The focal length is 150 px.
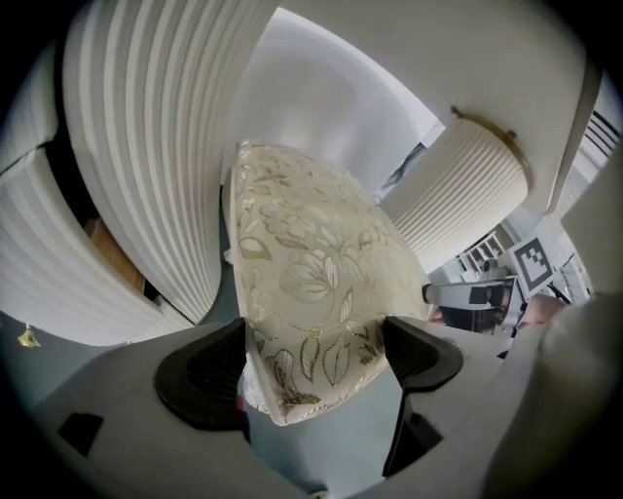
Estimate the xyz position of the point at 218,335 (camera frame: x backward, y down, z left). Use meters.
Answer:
(-0.071, 0.051, 0.057)

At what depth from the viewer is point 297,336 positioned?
0.293 feet

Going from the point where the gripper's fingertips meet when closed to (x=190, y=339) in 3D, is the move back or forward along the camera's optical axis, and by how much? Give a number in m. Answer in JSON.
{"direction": "back", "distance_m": 0.052}

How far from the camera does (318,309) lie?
0.330 ft

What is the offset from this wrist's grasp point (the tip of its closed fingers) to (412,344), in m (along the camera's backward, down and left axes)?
(0.037, 0.006, -0.053)

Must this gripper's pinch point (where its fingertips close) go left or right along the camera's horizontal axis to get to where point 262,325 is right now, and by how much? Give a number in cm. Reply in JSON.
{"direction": "left", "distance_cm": 4.2}

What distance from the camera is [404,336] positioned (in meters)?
0.08

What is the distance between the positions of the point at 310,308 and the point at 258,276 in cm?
4.3

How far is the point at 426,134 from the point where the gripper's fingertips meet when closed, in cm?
81.6

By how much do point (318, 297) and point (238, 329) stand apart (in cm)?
6.0

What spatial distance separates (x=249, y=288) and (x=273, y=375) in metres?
0.06

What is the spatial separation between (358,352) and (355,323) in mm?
24

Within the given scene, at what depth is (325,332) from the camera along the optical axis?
0.10 m

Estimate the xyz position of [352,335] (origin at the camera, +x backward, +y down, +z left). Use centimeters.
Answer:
(-10.1, 6.6, -2.9)

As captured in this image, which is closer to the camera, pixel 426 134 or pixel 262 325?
pixel 262 325

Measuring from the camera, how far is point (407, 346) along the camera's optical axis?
7.7cm

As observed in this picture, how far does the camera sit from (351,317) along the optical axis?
0.10 m

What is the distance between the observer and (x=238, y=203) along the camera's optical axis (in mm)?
113

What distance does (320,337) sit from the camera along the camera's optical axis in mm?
95

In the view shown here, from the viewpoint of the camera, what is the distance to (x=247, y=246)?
102mm

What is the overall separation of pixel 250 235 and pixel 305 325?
0.08 metres

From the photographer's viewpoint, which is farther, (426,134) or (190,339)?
(426,134)

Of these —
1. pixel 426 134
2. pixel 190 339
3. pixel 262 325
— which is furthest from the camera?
pixel 426 134

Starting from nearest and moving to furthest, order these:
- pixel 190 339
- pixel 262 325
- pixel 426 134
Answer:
pixel 190 339 → pixel 262 325 → pixel 426 134

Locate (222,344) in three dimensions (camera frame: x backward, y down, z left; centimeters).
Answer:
(-7.0, 5.7, 5.5)

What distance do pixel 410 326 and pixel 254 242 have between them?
0.13 metres
